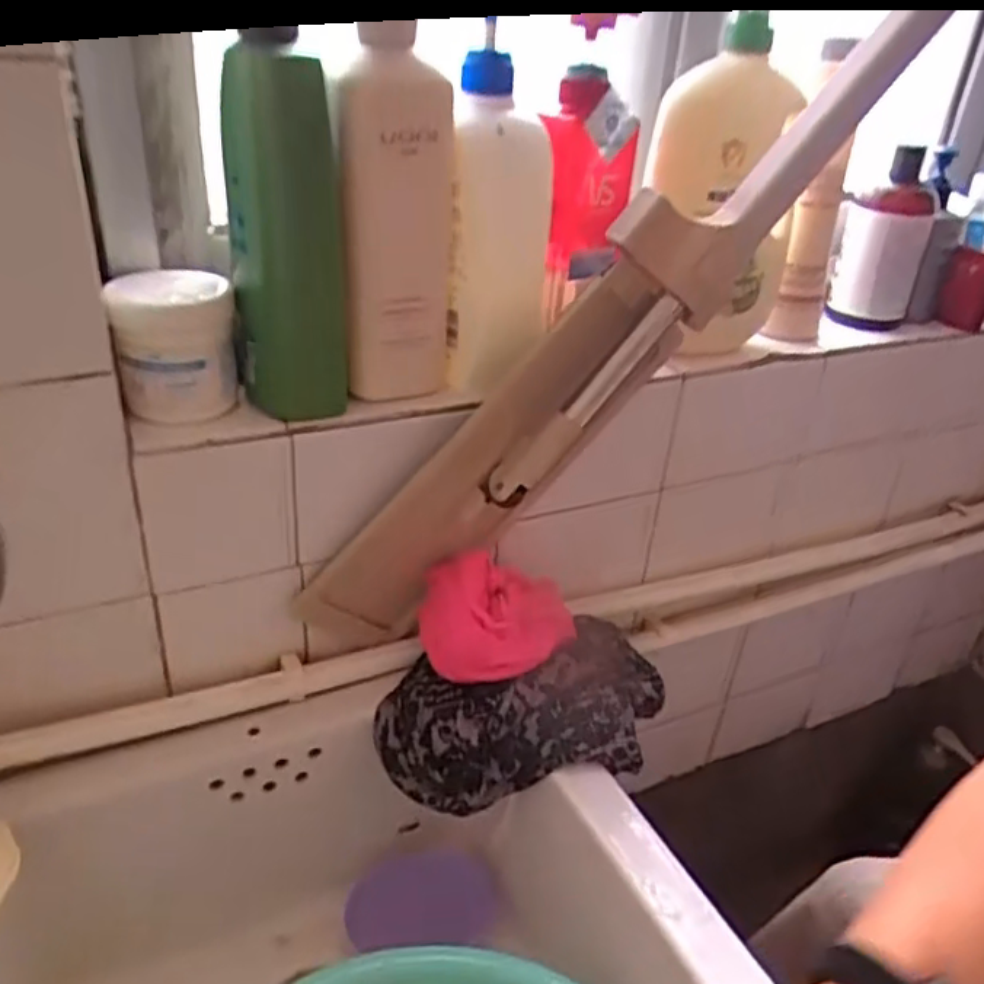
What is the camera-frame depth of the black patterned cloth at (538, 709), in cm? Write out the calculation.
Opposite edges: (377, 753), (662, 679)
Actual size across the line of sight ≈ 21.3 cm
Size in pixels = √((662 − 377)² + (753 − 679)²) = 294 px
Focal length ≈ 840 px
Distance from the camera = focal length × actual size / size in pixels = 840 × 21.3 / 294 = 60.9 cm
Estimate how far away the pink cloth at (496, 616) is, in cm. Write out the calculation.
Opposite edges: (417, 618), (573, 619)
Actual size across the line of sight ≈ 11.1 cm
Size in pixels = √((573 − 417)² + (619 − 618)²) = 156 px
Distance from the camera = focal length × actual size / size in pixels = 840 × 11.1 / 156 = 59.8 cm
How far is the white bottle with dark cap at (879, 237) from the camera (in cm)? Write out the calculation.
Opposite edges: (907, 145), (862, 328)
Actual size across the line of sight ≈ 16.6 cm
Size in pixels = √((907 − 862)² + (328 − 145)²) = 188 px
Distance from the camera = focal length × actual size / size in pixels = 840 × 16.6 / 188 = 74.2 cm
